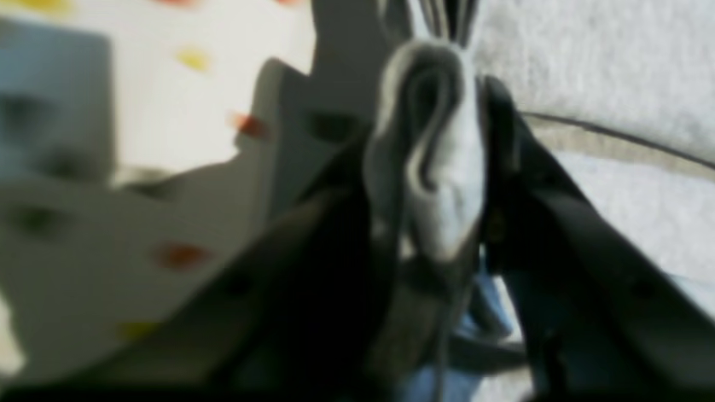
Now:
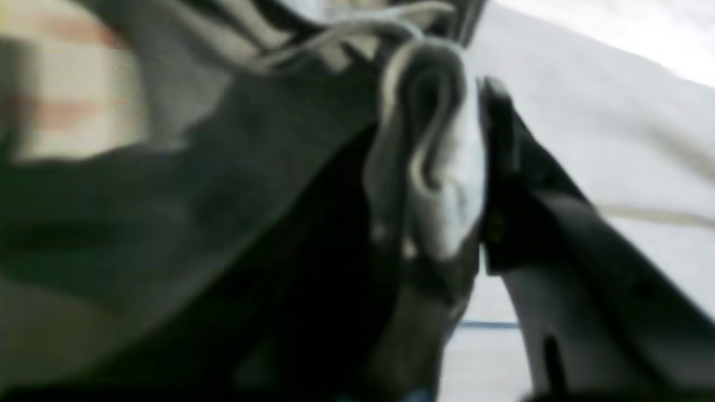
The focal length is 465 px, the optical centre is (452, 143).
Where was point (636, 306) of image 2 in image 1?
on the gripper
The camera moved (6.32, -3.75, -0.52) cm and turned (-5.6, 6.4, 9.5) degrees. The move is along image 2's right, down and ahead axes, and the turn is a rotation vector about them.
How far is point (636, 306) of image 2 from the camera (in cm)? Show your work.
Same point in image 1: it moves with the camera, so can't triangulate
Estimated depth ≈ 6.0 cm
